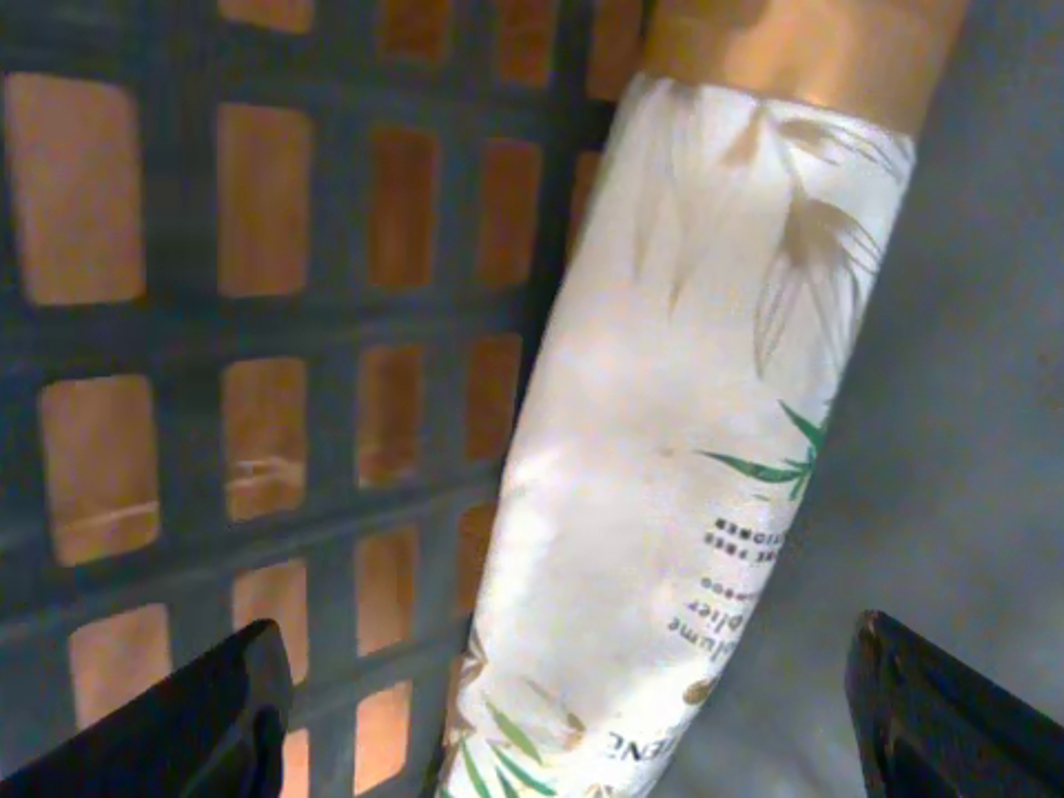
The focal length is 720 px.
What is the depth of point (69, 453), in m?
0.098
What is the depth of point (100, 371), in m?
0.097
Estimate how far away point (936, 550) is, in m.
0.139
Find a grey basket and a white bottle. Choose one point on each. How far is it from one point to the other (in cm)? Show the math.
Grey basket: at (127, 400), depth ≈ 10.1 cm
White bottle: at (683, 380), depth ≈ 12.2 cm
Gap in the image plane ≈ 8.1 cm
Depth gap = 12.2 − 10.1 = 2.1 cm
Total distance = √(gap in the image plane² + depth gap²) = √(8.1² + 2.1²) = 8.4 cm
